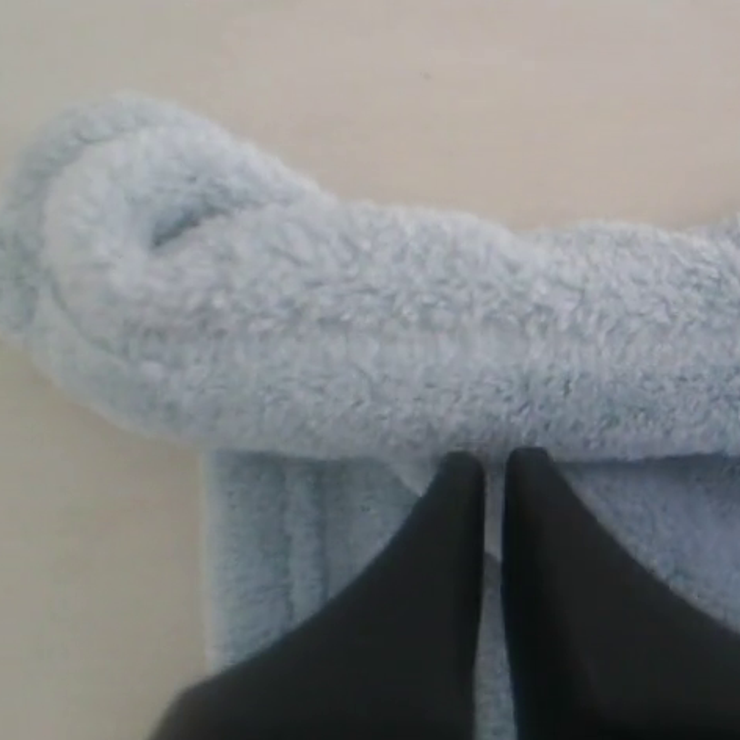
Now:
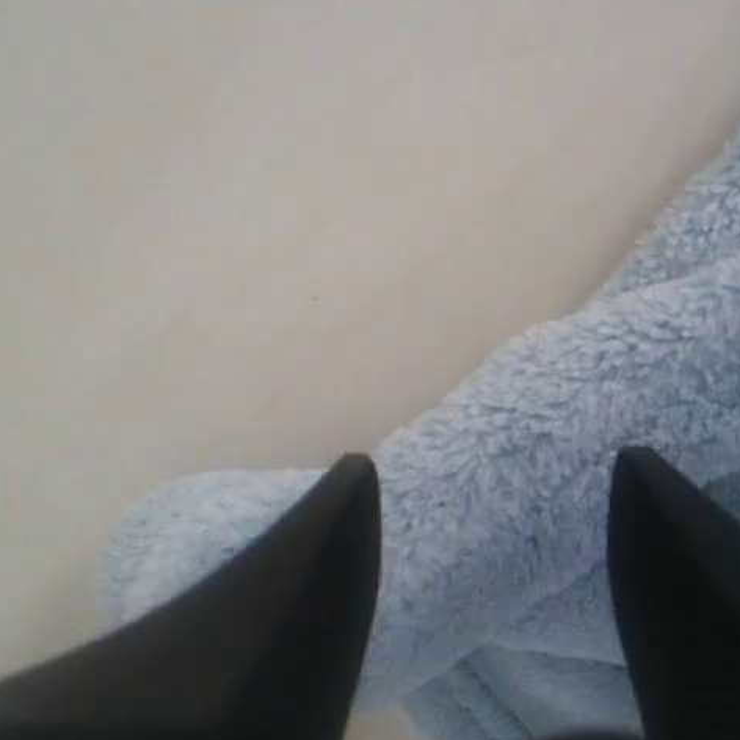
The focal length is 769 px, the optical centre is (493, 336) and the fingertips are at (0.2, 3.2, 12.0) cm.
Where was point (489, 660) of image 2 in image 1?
[353, 473]
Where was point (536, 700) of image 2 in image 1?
[355, 535]
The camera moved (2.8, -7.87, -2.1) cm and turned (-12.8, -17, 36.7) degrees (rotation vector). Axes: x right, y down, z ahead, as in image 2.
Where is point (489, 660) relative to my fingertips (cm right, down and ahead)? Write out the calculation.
Same point in image 1: (353, 473)
Lens distortion: small
Corrected for the turn = (353, 473) rotated by (12.8, 17, -36.7) degrees = (624, 295)
Parallax in y = 295 - 660 = -365 px
Pixels from centre = 295 - 336 = -41 px
Depth = (focal length · move down - pixels from centre · move ahead) / parallax = (769 · (-7.87) - (-41) · (-2.1)) / (-365) = (-6052.03 - 86.1) / (-365) = -6138.13 / (-365) = 16.8 cm
Right of the camera = (x - centre x) · depth / focal length = (489 - 493) · 16.8 / 769 = -0.1 cm
Down from the camera = (y - centre y) · depth / focal length = (660 - 336) · 16.8 / 769 = 7.1 cm
Offset = (right, down, depth) - fingertips = (-0.1, 7.1, 16.8) - (0.2, 3.2, 12.0) = (-0.3, 3.9, 4.8) cm
Is that point where the fingertips would close? no
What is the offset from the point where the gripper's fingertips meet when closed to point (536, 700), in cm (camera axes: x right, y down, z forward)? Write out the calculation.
Same point in image 1: (355, 535)
Lens distortion: small
Corrected for the turn = (355, 535) rotated by (12.8, 17, -36.7) degrees = (662, 341)
Parallax in y = 341 - 700 = -359 px
Pixels from centre = 341 - 336 = 5 px
Depth = (focal length · move down - pixels from centre · move ahead) / parallax = (769 · (-7.87) - 5 · (-2.1)) / (-359) = (-6052.03 - (-10.5)) / (-359) = -6041.53 / (-359) = 16.8 cm
Right of the camera = (x - centre x) · depth / focal length = (536 - 493) · 16.8 / 769 = 0.9 cm
Down from the camera = (y - centre y) · depth / focal length = (700 - 336) · 16.8 / 769 = 8.0 cm
Offset = (right, down, depth) - fingertips = (0.9, 8.0, 16.8) - (0.2, 3.2, 12.0) = (0.7, 4.8, 4.8) cm
Is that point where the fingertips would close? no
